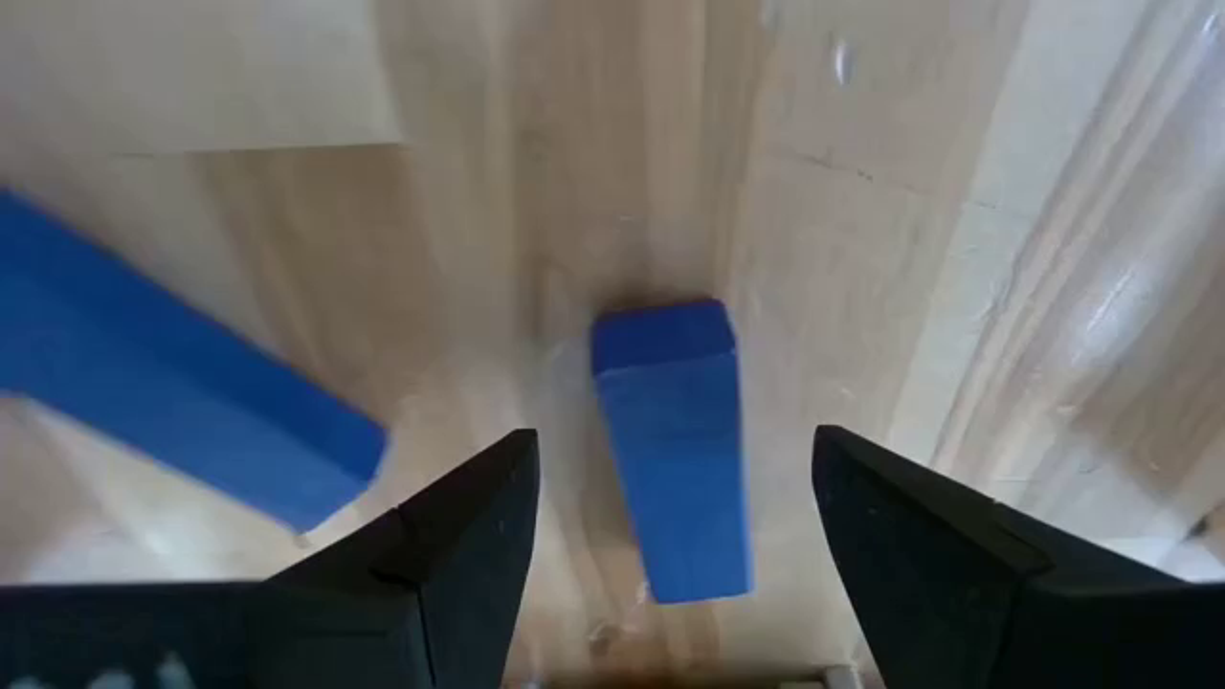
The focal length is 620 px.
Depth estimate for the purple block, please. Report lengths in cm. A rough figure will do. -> 11 centimeters
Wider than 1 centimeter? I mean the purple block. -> Yes
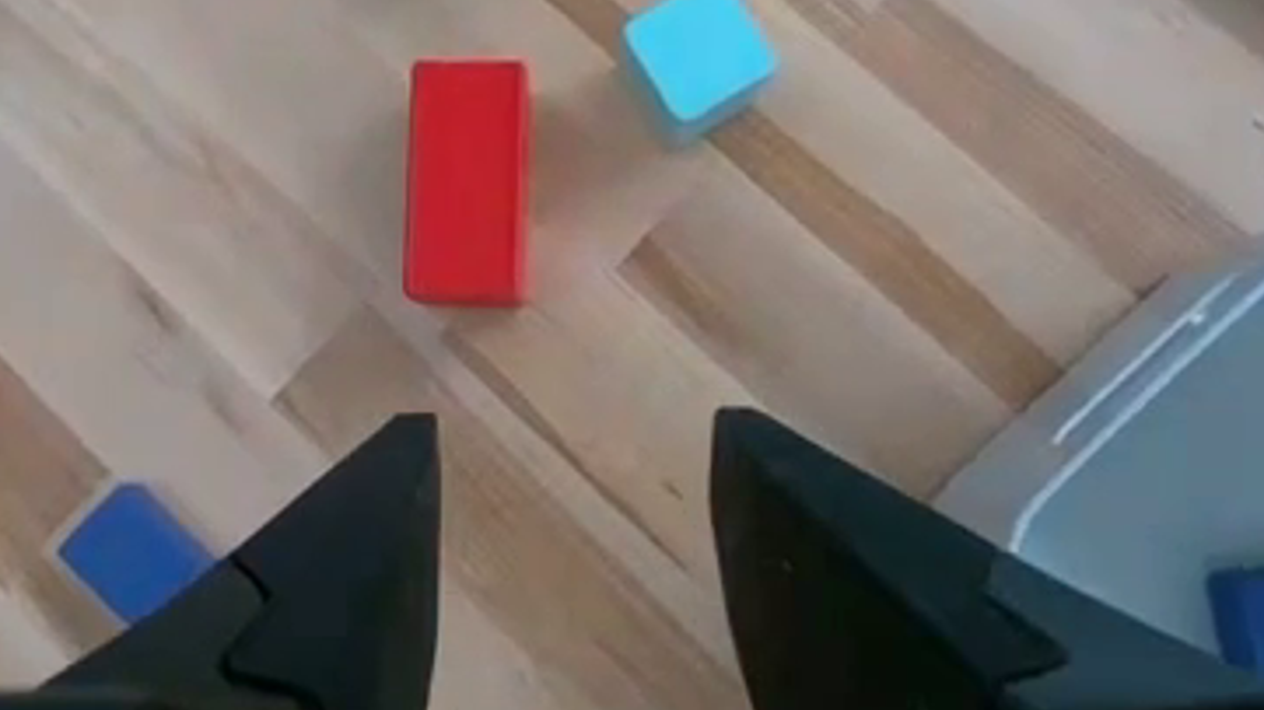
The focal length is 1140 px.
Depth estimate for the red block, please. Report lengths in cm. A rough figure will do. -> 29 centimeters
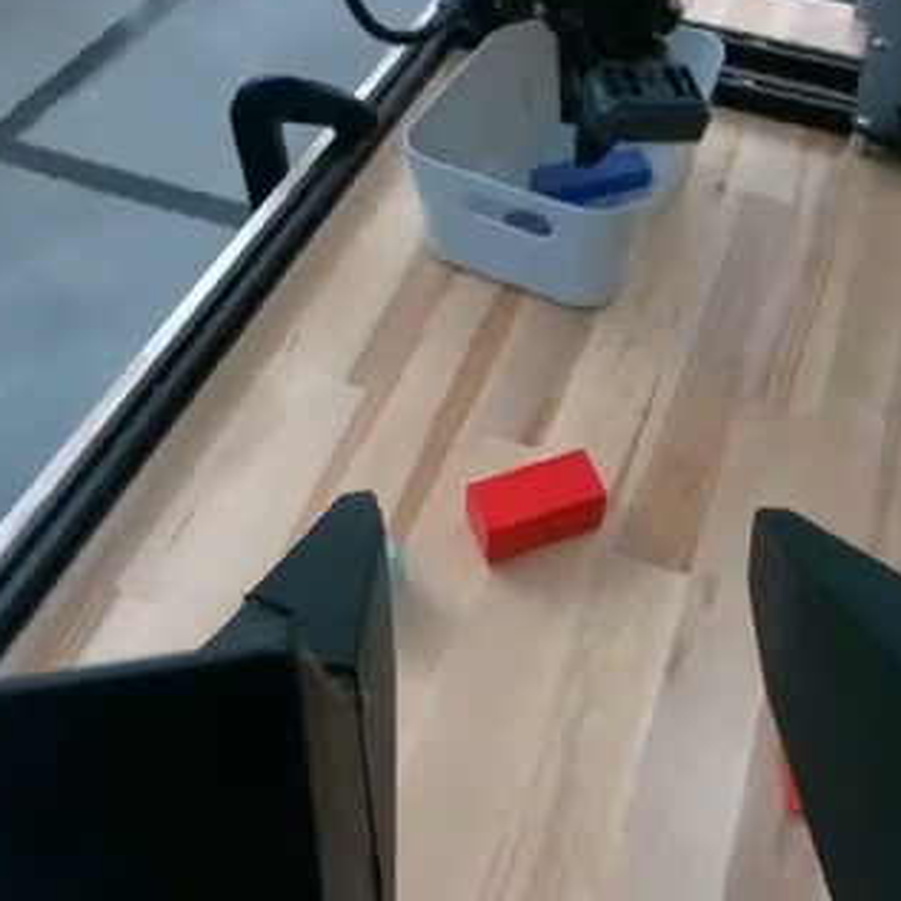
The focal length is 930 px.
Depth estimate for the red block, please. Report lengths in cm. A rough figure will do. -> 43 centimeters
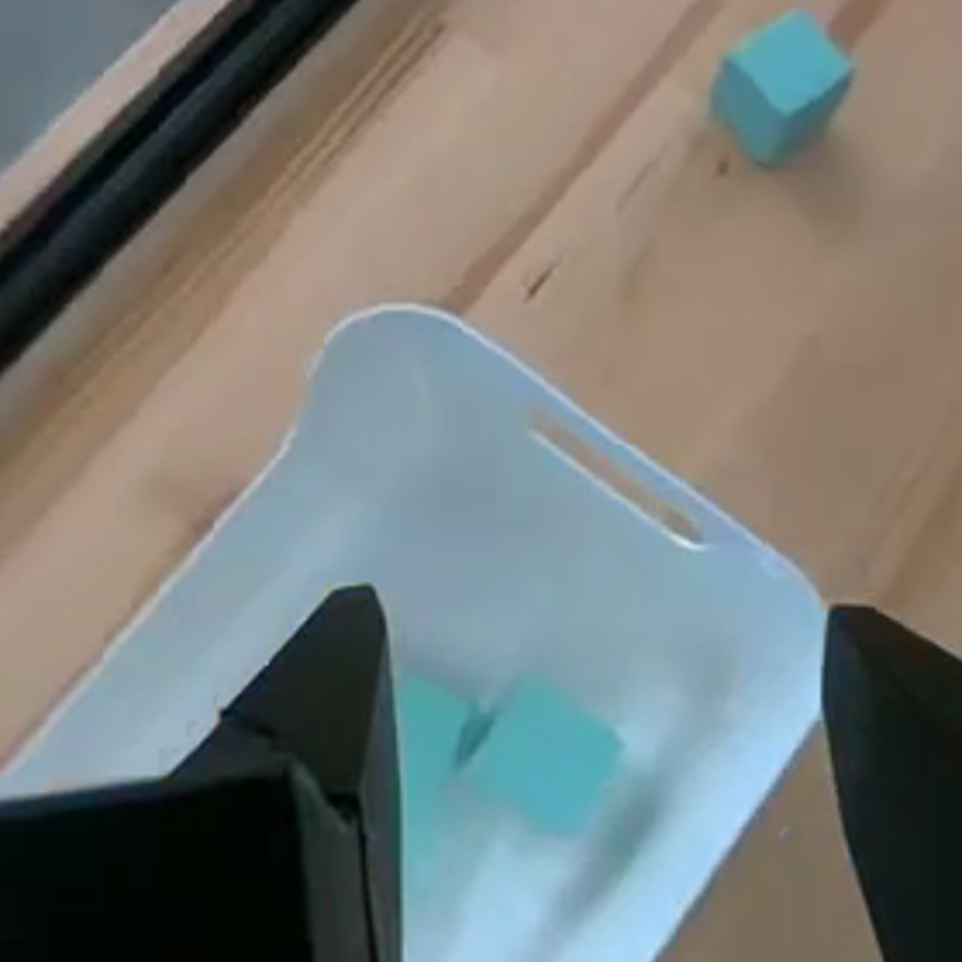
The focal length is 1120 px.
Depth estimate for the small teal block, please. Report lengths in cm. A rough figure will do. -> 34 centimeters
